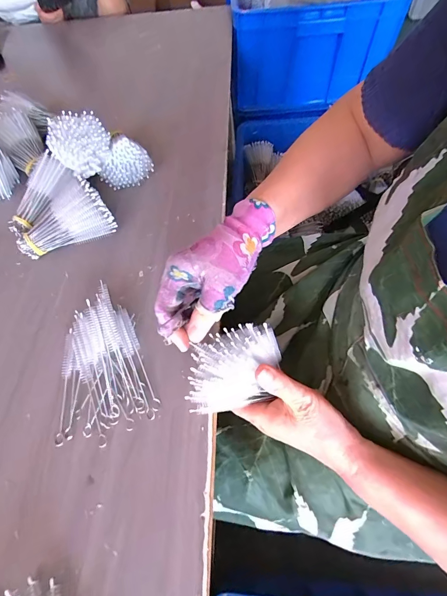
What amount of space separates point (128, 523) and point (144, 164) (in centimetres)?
42.6

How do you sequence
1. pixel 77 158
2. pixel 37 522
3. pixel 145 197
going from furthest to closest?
pixel 145 197 → pixel 77 158 → pixel 37 522

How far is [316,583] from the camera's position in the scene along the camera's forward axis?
70.4 centimetres

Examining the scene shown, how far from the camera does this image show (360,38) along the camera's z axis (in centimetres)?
72.3

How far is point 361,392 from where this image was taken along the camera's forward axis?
0.335 m

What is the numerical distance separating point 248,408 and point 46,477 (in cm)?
19.3

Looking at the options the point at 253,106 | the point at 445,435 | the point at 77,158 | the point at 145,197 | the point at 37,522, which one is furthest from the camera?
the point at 253,106

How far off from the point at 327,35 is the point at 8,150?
71.6cm

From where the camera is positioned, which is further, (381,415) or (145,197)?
(145,197)

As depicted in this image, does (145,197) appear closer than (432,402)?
No

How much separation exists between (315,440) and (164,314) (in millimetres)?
174

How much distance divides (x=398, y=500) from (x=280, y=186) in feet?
0.929

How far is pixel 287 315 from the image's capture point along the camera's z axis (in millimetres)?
445

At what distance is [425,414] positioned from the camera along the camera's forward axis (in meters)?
0.257

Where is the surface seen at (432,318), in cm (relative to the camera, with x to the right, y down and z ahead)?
(10.9, 1.0, 18.0)

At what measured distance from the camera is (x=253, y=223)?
0.303 m

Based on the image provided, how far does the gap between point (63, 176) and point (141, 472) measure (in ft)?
1.210

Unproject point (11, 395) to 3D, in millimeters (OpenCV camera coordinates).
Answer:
(-221, 100, 335)

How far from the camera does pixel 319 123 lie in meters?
0.339

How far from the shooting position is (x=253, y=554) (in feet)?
2.436

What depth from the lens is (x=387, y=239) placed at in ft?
0.834

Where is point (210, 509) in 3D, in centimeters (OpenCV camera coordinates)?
(-1.3, 17.3, 28.5)

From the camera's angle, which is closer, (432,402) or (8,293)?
(432,402)
